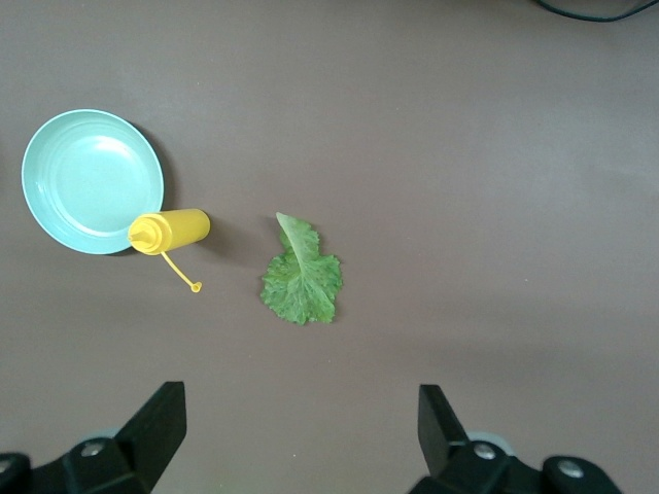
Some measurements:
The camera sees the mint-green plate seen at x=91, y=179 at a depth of 56.6 cm.
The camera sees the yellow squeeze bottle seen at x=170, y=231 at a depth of 44.6 cm.
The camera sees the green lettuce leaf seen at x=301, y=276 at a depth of 56.5 cm.
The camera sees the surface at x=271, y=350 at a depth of 60.6 cm.
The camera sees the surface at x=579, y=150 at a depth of 55.0 cm.
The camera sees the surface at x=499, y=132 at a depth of 54.9 cm.
